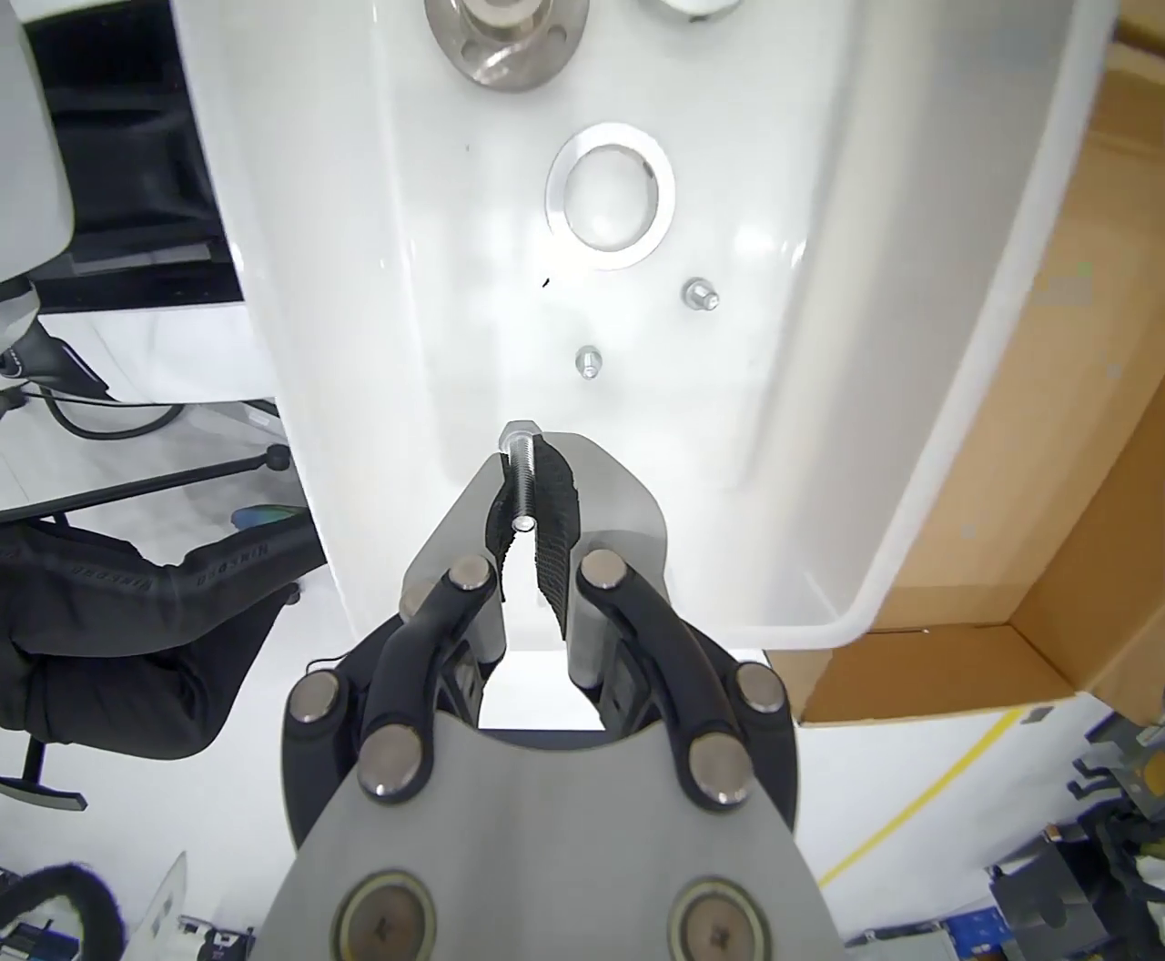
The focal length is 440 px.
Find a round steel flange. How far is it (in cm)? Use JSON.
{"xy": [505, 45], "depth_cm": 13.8}
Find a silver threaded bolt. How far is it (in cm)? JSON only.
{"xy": [521, 478], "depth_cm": 12.5}
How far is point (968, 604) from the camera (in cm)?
29.1
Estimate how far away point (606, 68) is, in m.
0.150
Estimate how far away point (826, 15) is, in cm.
13.9
